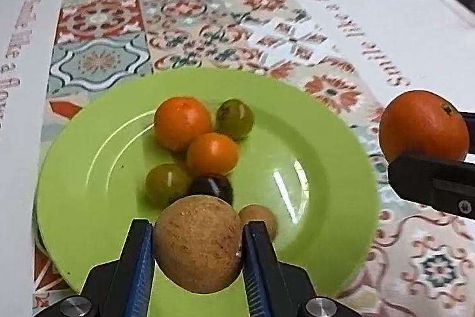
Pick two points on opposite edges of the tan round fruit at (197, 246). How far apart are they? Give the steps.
True size ≈ 2.8 cm
Endpoints: (197, 195), (197, 293)
Size in pixels = 293 - 195 = 98 px
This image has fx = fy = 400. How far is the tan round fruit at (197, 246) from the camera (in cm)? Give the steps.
Distance = focal length × true size / size in pixels = 400 × 2.8 / 98 = 11.4 cm
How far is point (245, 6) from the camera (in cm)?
46.4
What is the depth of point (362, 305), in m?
0.20
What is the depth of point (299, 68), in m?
0.37
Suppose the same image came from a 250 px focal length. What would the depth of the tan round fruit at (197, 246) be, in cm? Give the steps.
Distance = focal length × true size / size in pixels = 250 × 2.8 / 98 = 7.1 cm
